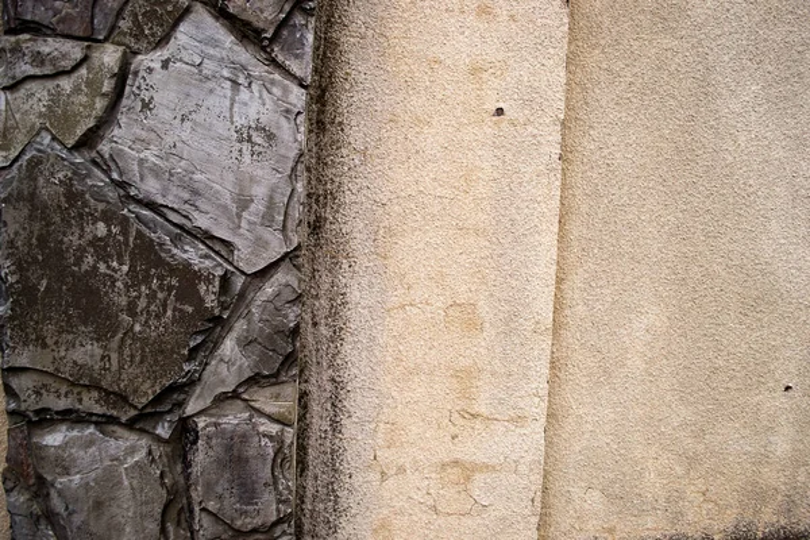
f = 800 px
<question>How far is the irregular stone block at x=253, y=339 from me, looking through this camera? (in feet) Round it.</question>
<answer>4</answer>
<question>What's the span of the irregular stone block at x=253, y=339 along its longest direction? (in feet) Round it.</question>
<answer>1</answer>
